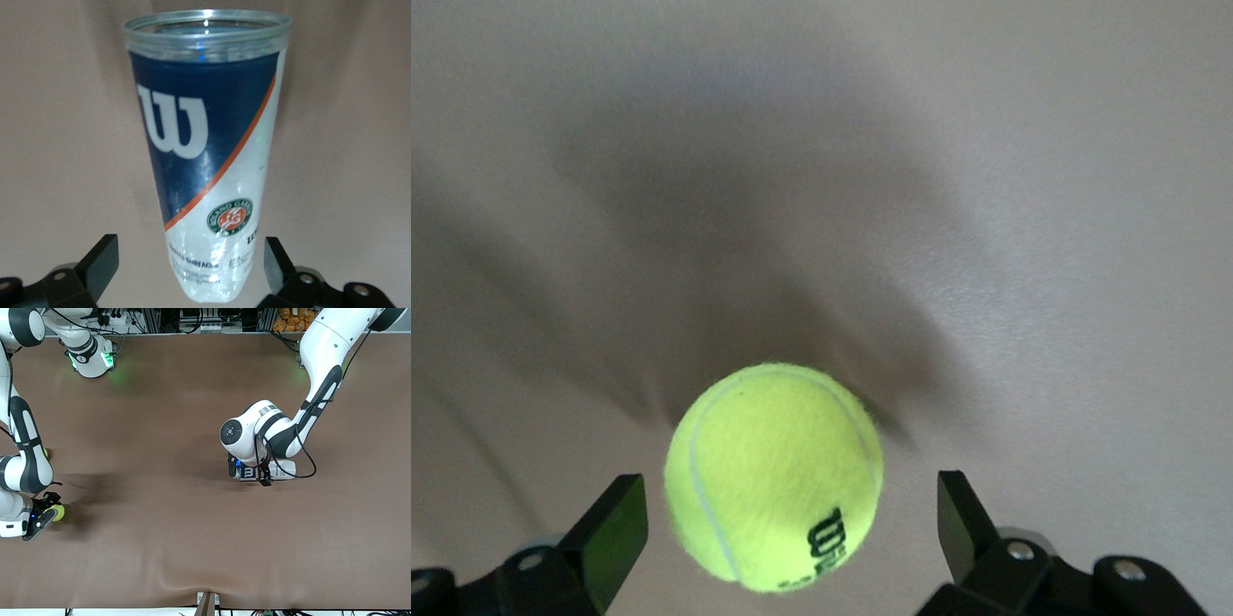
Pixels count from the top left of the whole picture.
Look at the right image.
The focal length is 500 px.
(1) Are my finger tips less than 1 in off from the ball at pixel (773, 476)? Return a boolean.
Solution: False
